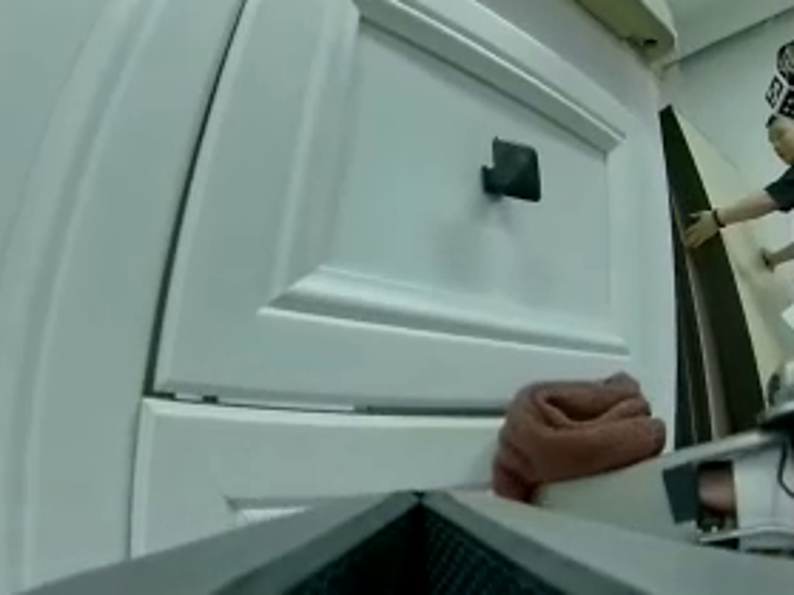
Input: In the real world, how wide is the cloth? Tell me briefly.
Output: Maybe 0.041 m.
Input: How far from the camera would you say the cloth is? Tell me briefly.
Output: 0.159 m, roughly.
